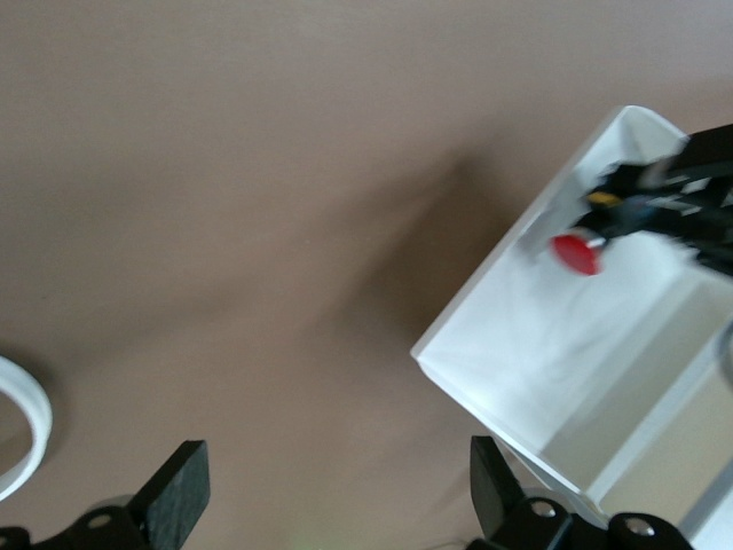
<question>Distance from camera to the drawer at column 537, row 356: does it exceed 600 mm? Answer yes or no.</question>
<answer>No</answer>
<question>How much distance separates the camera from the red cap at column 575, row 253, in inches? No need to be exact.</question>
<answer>14</answer>
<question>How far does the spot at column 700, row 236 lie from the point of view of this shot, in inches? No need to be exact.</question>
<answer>12</answer>
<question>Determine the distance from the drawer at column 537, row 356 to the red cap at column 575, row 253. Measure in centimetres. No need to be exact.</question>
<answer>11</answer>
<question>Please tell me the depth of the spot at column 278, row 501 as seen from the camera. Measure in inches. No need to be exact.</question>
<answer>21</answer>
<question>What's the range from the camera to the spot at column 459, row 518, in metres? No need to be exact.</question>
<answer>0.71</answer>
